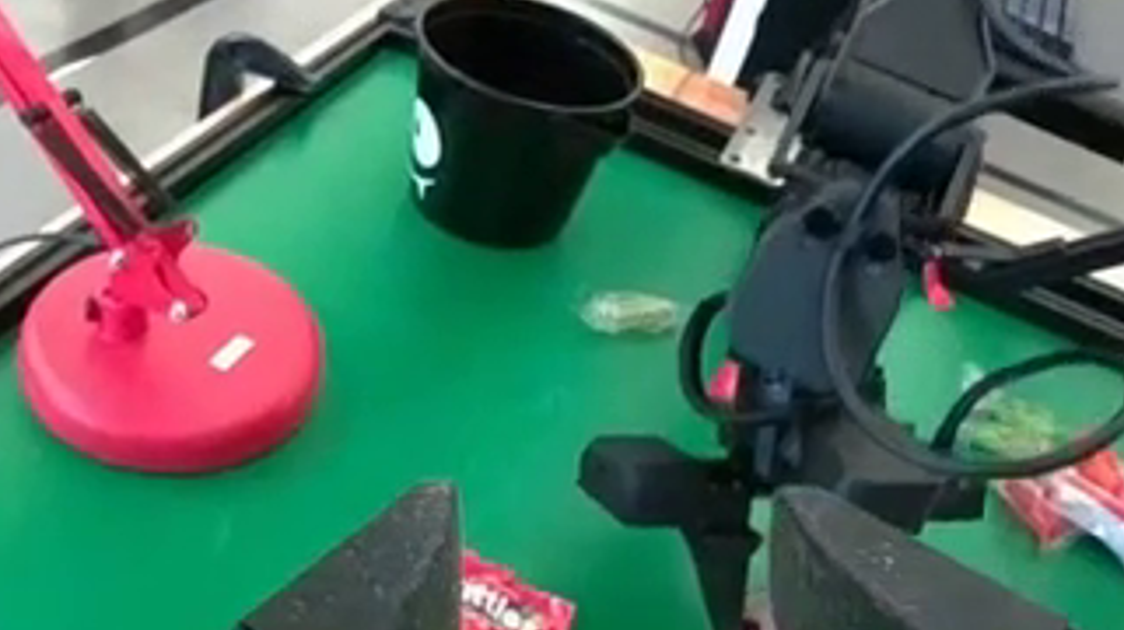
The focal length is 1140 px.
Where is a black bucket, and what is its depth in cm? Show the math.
Position in the image: (526, 110)
Edges: (413, 115), (630, 127)
Apparent span = sqrt((630 - 413)^2 + (127 - 115)^2) = 217 px
Actual span ≈ 13.4 cm
Distance from the camera = focal length * actual span / apparent span = 1140 * 13.4 / 217 = 70.4 cm
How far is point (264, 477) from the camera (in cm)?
55.3
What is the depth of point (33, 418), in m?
0.544
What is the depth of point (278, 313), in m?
0.601
